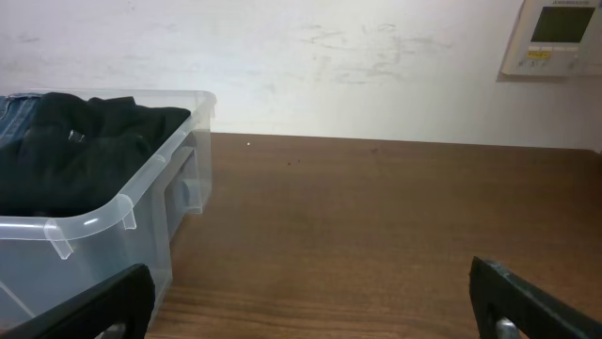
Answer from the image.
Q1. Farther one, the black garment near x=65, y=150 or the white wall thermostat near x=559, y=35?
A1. the white wall thermostat

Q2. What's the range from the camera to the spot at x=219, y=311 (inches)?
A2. 11.0 in

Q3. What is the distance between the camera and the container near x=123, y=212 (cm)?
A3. 19.0 cm

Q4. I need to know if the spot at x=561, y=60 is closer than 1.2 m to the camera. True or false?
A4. true

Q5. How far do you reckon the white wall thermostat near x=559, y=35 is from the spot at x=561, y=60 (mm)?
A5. 45 mm

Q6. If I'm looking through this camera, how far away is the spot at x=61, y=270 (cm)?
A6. 20.2 cm

